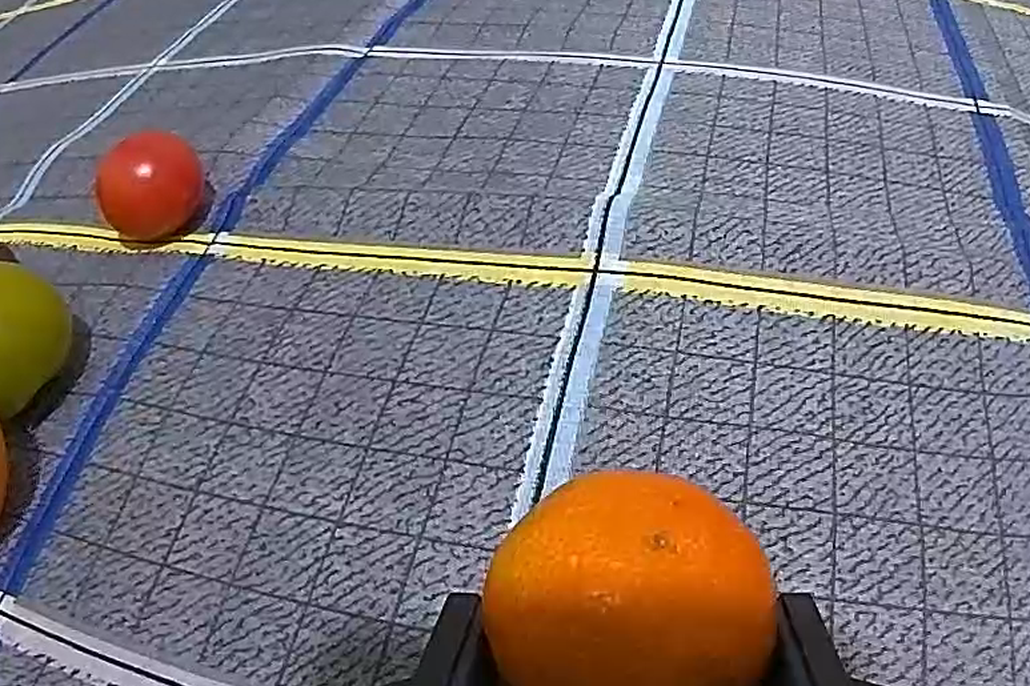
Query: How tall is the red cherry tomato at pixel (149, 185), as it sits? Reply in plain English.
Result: I'd say 1.0 in.
